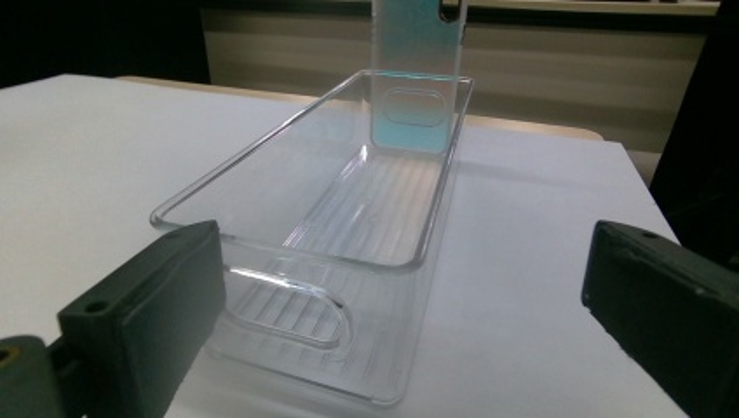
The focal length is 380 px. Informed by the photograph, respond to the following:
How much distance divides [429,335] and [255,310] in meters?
0.085

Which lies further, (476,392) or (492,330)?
(492,330)

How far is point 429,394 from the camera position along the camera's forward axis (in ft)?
0.522

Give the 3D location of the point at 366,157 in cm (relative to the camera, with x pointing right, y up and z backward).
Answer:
(-0.2, 4.7, -34.9)

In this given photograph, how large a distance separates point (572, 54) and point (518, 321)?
1429 mm

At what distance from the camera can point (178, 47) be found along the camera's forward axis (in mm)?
1319

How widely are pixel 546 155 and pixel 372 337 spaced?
29.4cm

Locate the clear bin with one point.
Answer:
[349, 218]

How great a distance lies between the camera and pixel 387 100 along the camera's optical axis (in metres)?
0.337

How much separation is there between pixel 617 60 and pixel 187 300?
1601mm

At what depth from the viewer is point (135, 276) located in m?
0.066

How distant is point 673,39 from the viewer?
4.008 ft

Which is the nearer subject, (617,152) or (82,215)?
(82,215)

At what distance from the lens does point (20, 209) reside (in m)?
0.274

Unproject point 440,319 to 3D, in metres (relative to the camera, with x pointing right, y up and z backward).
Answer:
(0.036, -0.057, -0.193)

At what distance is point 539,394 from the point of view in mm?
161

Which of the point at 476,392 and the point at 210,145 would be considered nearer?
the point at 476,392

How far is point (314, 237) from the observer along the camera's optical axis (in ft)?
0.826
